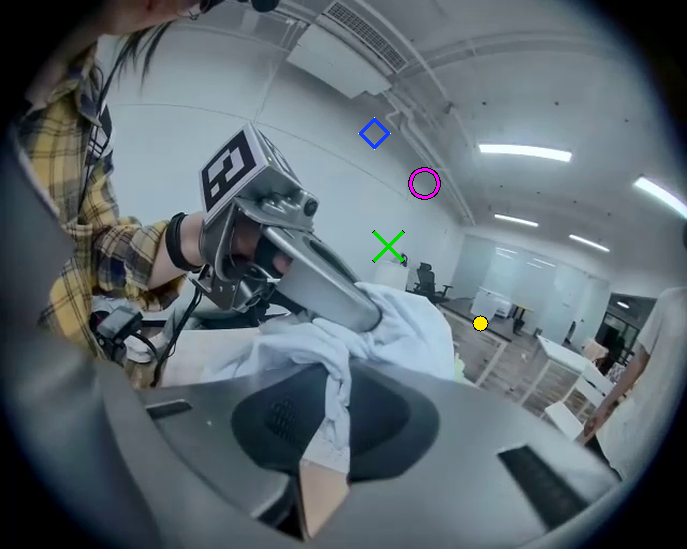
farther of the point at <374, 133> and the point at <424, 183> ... The point at <424, 183>.
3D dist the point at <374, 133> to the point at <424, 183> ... 149cm.
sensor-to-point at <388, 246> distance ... 257cm.
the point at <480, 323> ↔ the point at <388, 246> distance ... 174cm.
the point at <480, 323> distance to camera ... 119cm.
